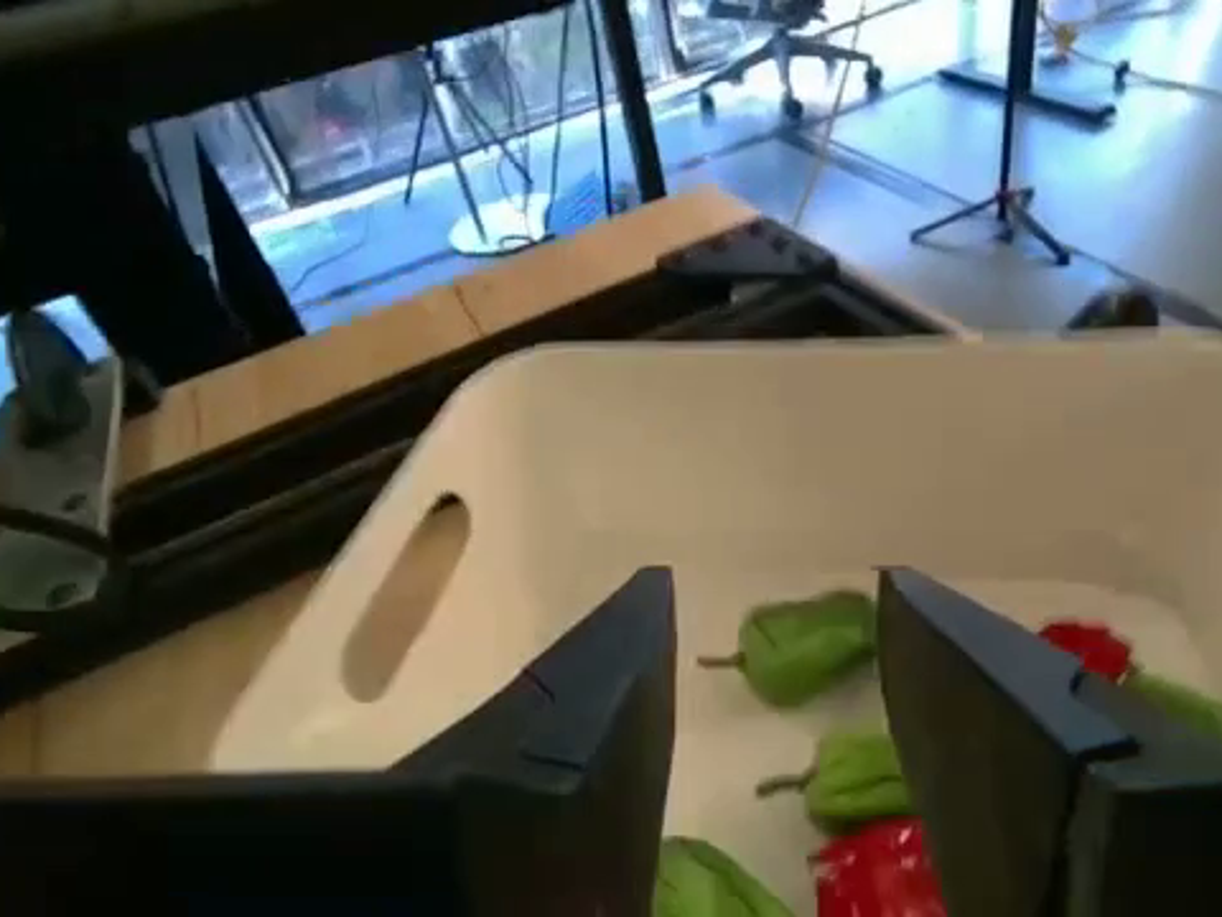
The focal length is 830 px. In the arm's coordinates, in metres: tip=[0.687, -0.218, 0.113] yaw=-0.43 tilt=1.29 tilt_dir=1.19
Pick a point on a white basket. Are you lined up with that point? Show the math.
White basket: pixel (905, 459)
Where the gripper would land if it went straight down: (834, 879)
Error right in the image ≈ 0.031 m
Error up in the image ≈ 0.091 m
Image right, in the arm's axes = (cos(yaw), sin(yaw)) = (cos(-0.43), sin(-0.43)) = (0.909, -0.417)
Image up, in the arm's axes = (-sin(yaw), cos(yaw)) = (0.417, 0.909)
Move = error right × image right + error up × image up = 0.031 × (0.909, -0.417) + 0.091 × (0.417, 0.909) = (0.066, 0.070) m
Target = tip + move = (0.687, -0.218) + (0.066, 0.070) = (0.753, -0.148) m
Distance to move = √(0.066² + 0.070²) = 0.096 m
Lined up (within 0.02 m)? 0.096 ≥ 0.02, so no
